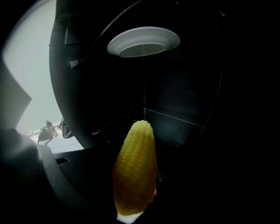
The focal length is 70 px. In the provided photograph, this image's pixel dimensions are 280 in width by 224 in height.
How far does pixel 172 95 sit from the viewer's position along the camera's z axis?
0.23 metres

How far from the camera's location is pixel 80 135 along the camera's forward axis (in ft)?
0.50

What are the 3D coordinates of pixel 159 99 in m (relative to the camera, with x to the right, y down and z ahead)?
(0.083, -0.051, 0.269)

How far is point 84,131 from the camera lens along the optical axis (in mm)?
160

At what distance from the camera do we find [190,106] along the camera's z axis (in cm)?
20.3

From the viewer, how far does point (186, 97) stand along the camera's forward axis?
0.20 m

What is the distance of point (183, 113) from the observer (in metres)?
0.23

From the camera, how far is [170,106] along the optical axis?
0.813ft

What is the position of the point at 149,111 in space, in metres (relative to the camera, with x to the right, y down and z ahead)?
(0.047, 0.001, 0.319)

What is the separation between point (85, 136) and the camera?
164 mm

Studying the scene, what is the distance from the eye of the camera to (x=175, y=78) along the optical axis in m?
0.21
